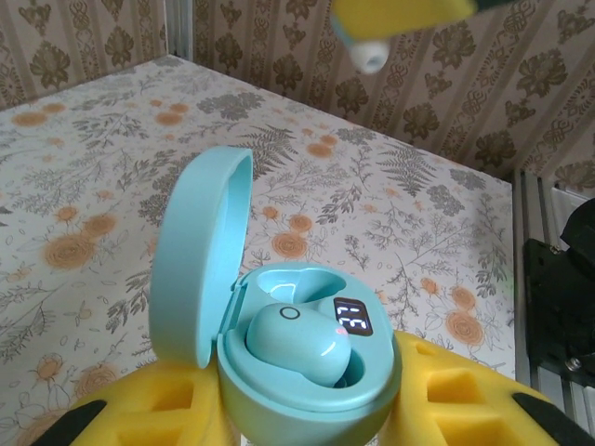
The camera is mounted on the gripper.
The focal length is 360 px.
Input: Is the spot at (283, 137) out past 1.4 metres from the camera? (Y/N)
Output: N
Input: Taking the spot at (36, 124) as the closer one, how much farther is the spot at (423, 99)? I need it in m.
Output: 0.165 metres
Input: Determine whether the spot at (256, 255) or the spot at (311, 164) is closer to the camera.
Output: The spot at (256, 255)
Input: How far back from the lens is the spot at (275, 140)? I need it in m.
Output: 0.570 metres
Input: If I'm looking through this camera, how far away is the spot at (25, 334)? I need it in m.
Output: 0.285 metres
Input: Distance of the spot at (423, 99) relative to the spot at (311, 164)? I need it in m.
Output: 0.272 metres
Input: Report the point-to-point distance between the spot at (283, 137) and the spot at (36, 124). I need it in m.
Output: 0.343 metres
